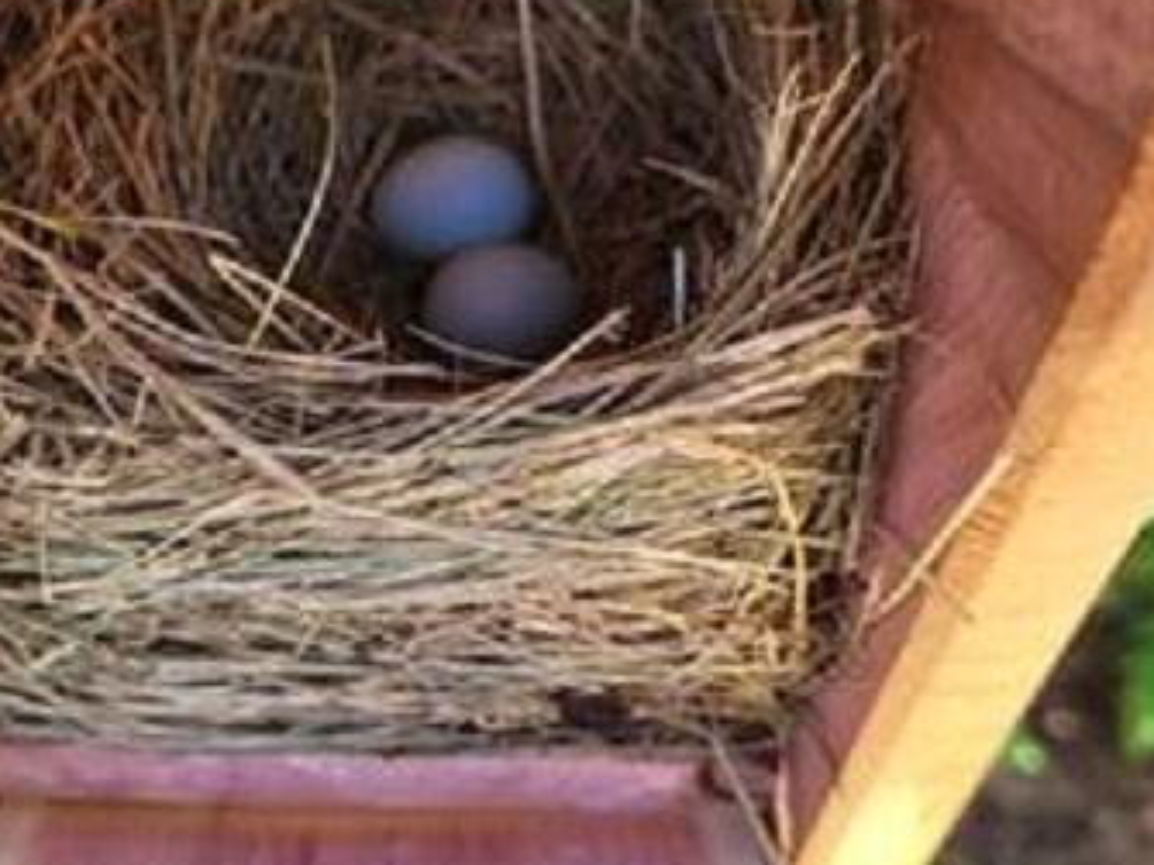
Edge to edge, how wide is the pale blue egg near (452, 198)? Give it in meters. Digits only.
0.014
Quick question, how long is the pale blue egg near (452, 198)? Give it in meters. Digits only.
0.021
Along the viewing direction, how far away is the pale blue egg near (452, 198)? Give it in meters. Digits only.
0.443
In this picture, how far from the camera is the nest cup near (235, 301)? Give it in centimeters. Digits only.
40.0
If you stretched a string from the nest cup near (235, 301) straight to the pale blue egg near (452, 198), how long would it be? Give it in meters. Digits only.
0.052
